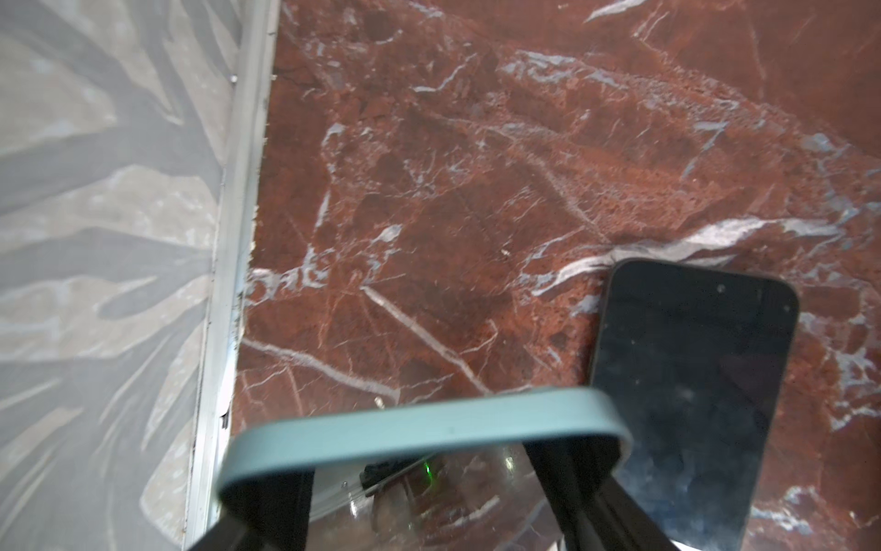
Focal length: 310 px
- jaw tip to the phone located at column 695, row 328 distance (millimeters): 123
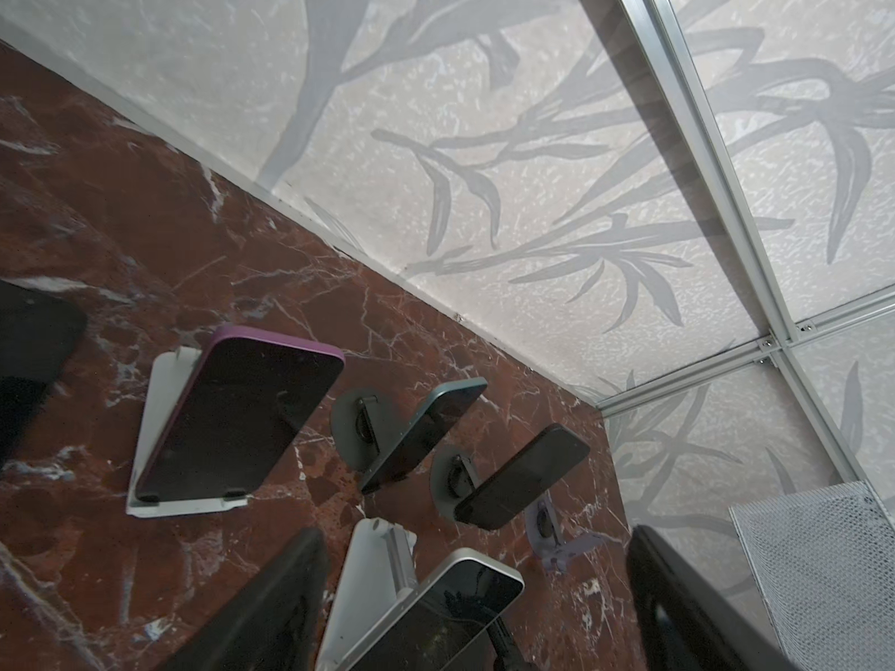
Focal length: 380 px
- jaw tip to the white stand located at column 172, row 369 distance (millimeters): 297
